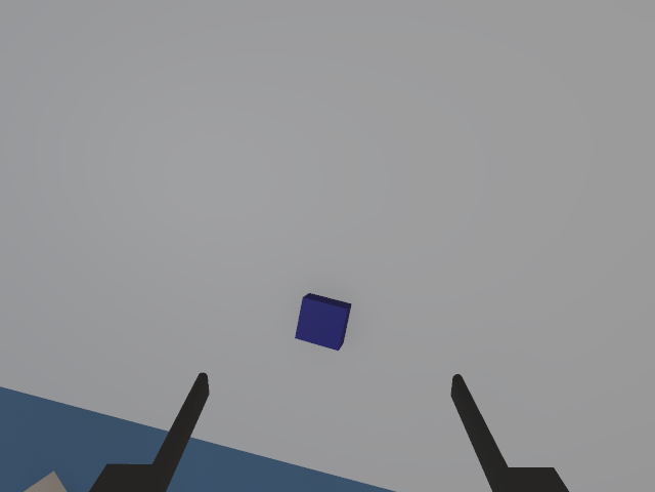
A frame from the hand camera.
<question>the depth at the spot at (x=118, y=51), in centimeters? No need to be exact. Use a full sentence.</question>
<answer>From the lens, the spot at (x=118, y=51) is about 19 cm away.</answer>
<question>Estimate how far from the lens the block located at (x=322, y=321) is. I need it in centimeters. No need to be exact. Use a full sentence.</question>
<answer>The block located at (x=322, y=321) has a depth from the camera of 17 cm.</answer>
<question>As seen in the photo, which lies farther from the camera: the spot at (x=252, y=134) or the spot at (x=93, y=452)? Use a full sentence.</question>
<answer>Seen from the camera, of the spot at (x=252, y=134) and the spot at (x=93, y=452) the further one is the spot at (x=93, y=452).</answer>
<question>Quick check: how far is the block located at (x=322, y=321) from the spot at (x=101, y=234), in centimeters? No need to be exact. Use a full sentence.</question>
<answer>The vector from the block located at (x=322, y=321) to the spot at (x=101, y=234) has a length of 12 cm.</answer>
